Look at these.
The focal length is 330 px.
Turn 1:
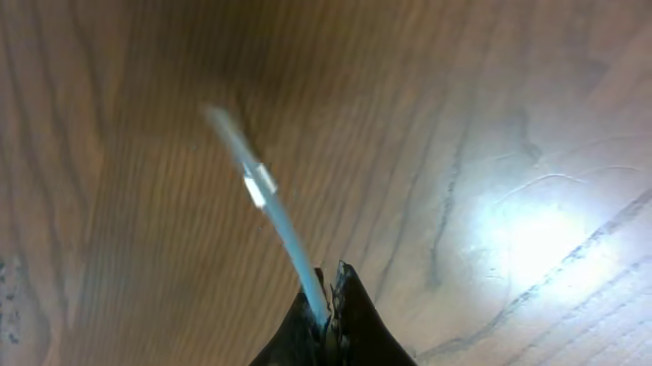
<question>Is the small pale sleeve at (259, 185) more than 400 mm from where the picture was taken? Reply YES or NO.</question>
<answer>NO</answer>
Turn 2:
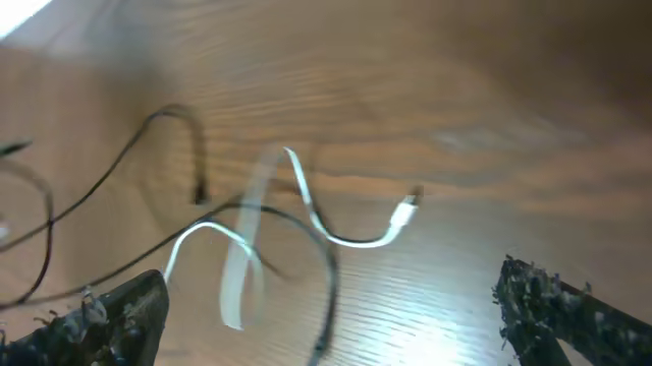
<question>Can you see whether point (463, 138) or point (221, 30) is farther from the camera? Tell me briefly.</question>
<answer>The farther one is point (221, 30).</answer>
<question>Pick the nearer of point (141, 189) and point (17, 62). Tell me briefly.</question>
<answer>That's point (141, 189).</answer>
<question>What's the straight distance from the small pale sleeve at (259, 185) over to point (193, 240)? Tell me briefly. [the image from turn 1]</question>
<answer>I'd say 53 mm.</answer>
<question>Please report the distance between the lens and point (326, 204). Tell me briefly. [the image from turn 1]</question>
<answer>Roughly 158 mm from the viewpoint.</answer>
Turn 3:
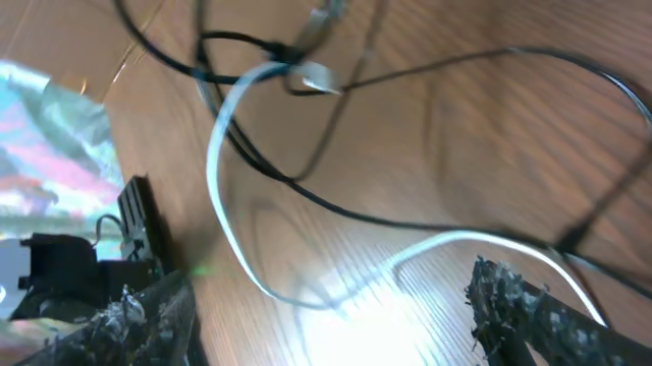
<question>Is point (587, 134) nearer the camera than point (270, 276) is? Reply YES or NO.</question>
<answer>YES</answer>
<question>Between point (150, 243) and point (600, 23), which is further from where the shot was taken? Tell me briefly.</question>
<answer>Point (150, 243), I'd say.</answer>
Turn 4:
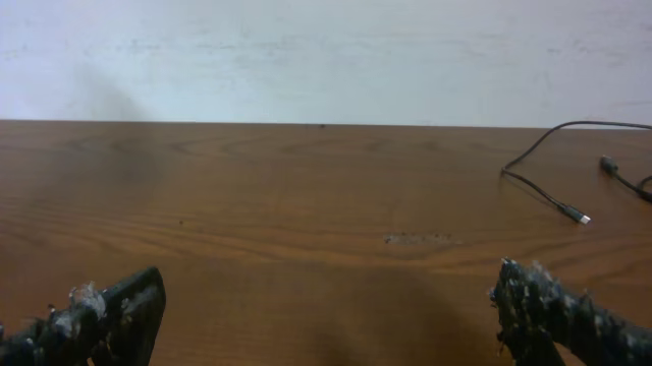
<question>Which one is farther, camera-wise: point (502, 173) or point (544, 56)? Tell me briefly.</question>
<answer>I'd go with point (544, 56).</answer>
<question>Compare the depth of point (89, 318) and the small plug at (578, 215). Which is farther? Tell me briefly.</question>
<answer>The small plug at (578, 215) is the farther one.</answer>
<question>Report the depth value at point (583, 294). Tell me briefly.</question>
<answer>283 mm.</answer>
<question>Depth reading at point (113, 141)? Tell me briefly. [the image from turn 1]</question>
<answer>164 mm.</answer>
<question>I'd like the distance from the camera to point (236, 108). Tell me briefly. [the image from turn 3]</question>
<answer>About 473 mm.</answer>
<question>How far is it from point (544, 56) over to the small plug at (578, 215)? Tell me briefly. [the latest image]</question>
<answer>About 292 mm, straight-line.</answer>
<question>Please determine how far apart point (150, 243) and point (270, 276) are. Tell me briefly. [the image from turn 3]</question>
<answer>Approximately 217 mm.</answer>
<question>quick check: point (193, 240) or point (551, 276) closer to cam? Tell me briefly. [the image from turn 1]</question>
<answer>It's point (551, 276).</answer>
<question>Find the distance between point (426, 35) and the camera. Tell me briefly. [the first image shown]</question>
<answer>It's about 126 mm away.</answer>
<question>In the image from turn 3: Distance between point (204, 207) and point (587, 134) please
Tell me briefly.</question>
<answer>Looks like 427 mm.</answer>
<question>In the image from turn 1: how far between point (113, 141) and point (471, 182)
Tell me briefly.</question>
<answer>Somewhere around 172 mm.</answer>
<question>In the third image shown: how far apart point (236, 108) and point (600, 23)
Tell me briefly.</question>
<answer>I'd say 402 mm.</answer>
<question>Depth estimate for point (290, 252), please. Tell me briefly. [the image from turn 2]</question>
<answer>Approximately 292 mm.</answer>
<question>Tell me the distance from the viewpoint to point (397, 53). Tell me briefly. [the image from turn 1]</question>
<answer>Its depth is about 130 mm.</answer>
